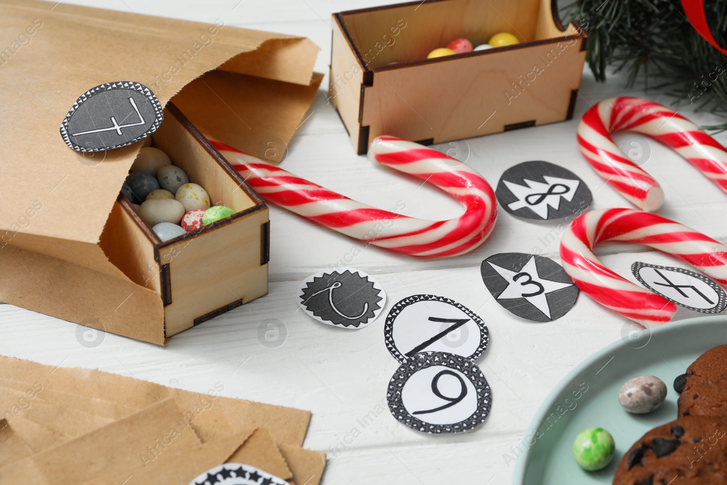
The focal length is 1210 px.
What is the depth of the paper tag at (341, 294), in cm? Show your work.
Opposite edges: (299, 297), (384, 297)
Real span ≈ 3.5 cm
Span in pixels = 384 − 299 = 85 px
Depth = focal length × real span / span in pixels = 1210 × 3.5 / 85 = 49.8 cm
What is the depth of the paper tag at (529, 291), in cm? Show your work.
Opposite edges: (481, 275), (578, 294)
Real span ≈ 4.1 cm
Span in pixels = √((578 − 481)² + (294 − 275)²) = 99 px
Depth = focal length × real span / span in pixels = 1210 × 4.1 / 99 = 50.1 cm
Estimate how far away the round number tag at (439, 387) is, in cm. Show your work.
Opposite edges: (386, 393), (491, 394)
Real span ≈ 4.1 cm
Span in pixels = √((491 − 386)² + (394 − 393)²) = 105 px
Depth = focal length × real span / span in pixels = 1210 × 4.1 / 105 = 47.2 cm
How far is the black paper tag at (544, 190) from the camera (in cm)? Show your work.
Opposite edges: (495, 191), (591, 192)
Real span ≈ 4.3 cm
Span in pixels = √((591 − 495)² + (192 − 191)²) = 96 px
Depth = focal length × real span / span in pixels = 1210 × 4.3 / 96 = 54.2 cm
